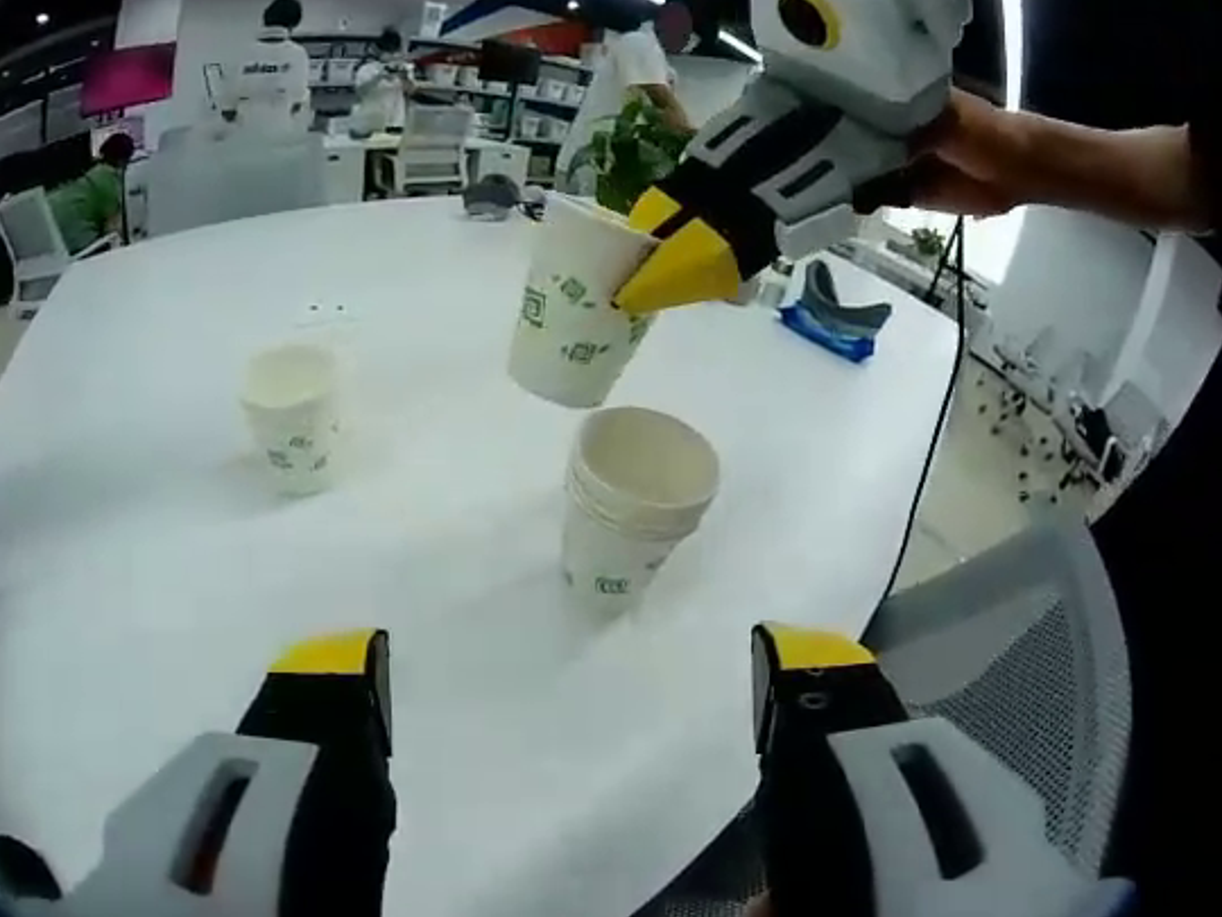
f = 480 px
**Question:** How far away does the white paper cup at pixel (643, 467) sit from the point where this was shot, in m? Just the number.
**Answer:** 0.257

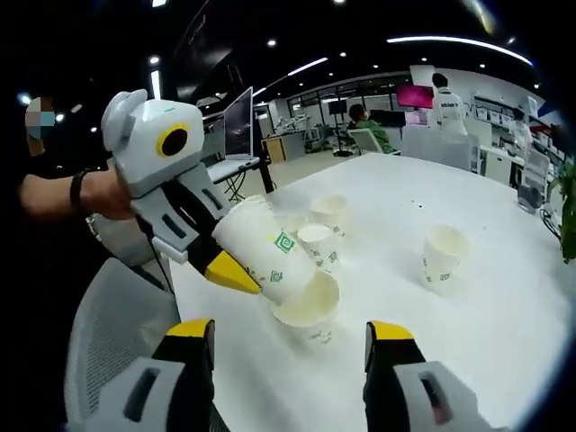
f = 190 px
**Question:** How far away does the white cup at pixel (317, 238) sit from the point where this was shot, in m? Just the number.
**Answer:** 0.270

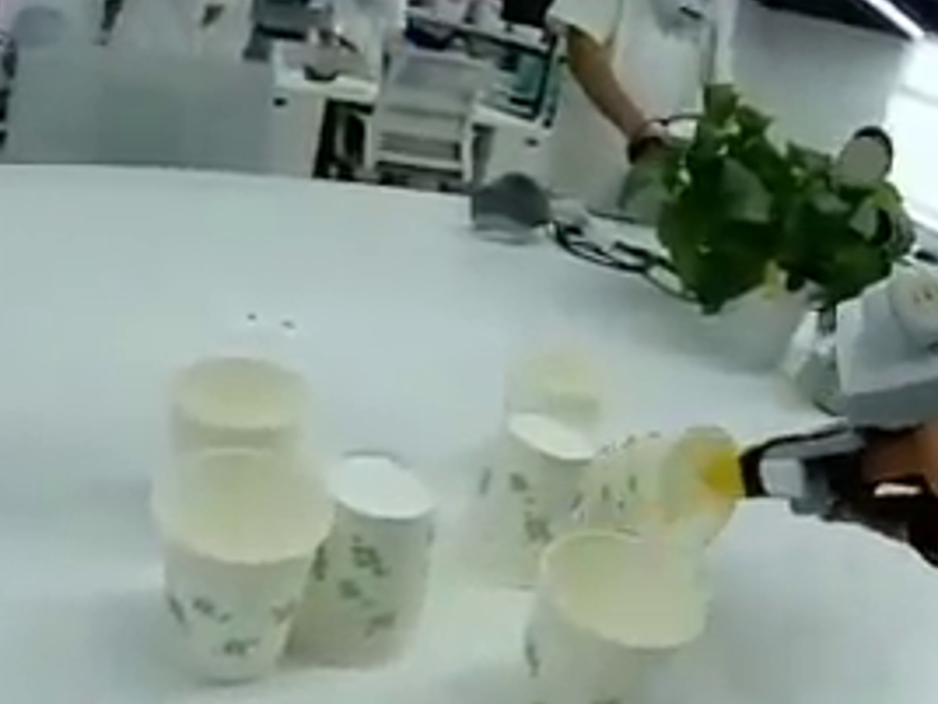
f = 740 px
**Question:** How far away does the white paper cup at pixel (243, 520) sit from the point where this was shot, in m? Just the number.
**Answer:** 0.291

